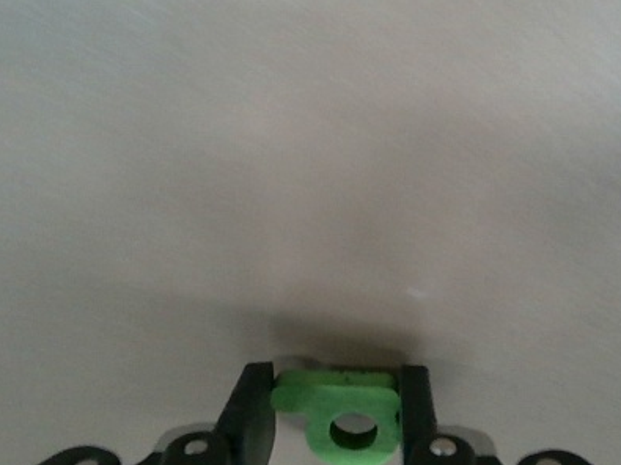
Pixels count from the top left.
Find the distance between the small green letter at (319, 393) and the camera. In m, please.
0.154
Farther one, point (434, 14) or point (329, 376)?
point (329, 376)
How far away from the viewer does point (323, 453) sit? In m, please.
0.158
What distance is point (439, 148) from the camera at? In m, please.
0.145
